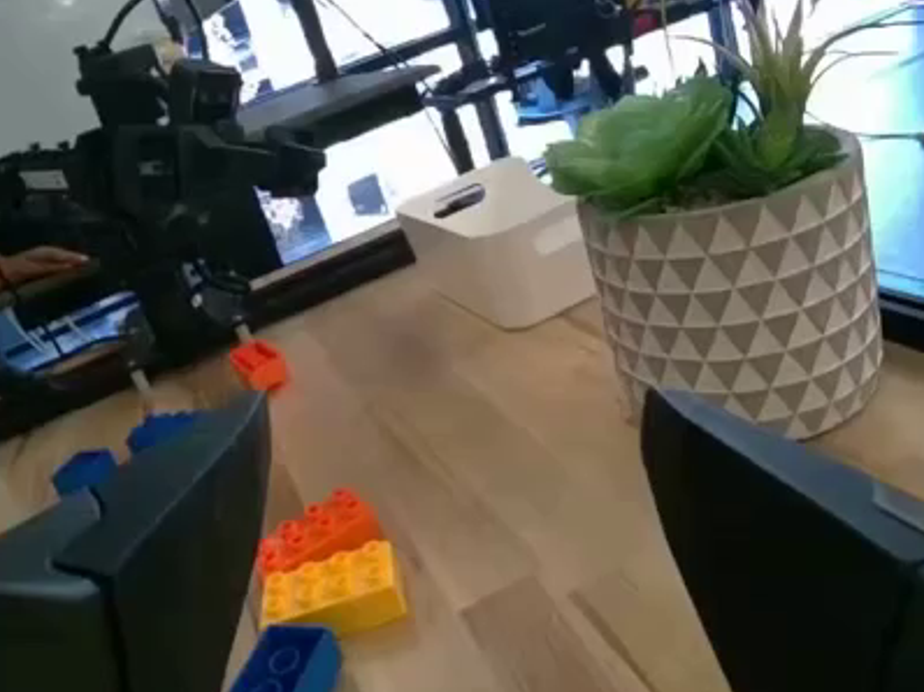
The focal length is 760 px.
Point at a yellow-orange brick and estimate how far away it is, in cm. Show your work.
Position in the image: (340, 593)
Opposite edges: (264, 620), (398, 576)
Size in pixels = √((398 − 264)² + (620 − 576)²) = 141 px
True size ≈ 6.4 cm
Depth = focal length × true size ÷ size in pixels = 760 × 6.4 ÷ 141 = 34.5 cm
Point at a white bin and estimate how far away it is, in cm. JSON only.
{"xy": [509, 289], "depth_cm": 55.2}
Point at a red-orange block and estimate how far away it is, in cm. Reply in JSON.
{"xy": [335, 530], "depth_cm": 38.2}
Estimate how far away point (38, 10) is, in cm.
263.1
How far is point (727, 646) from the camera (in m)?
0.085
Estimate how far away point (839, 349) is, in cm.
34.0
